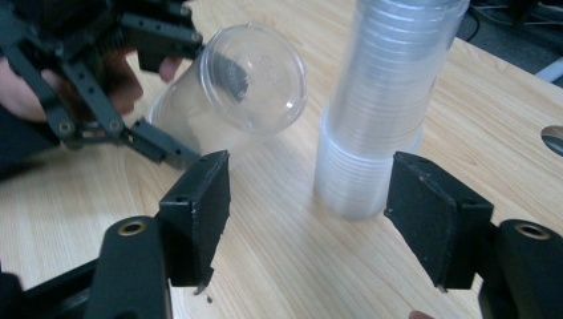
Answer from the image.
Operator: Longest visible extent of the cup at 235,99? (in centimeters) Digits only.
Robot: 7.9
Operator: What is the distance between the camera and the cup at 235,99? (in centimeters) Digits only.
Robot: 12.1
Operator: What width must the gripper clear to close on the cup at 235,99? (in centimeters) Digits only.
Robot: 4.5
